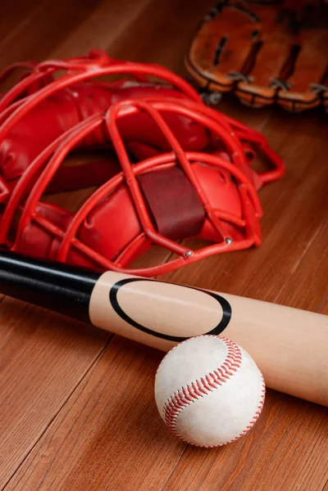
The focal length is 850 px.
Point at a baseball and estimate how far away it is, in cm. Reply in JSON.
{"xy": [209, 391], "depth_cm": 55.6}
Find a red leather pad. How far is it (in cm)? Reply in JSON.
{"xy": [172, 203], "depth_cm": 67.8}
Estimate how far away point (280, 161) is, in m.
0.799
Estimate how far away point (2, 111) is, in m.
0.724
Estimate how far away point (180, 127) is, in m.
0.765
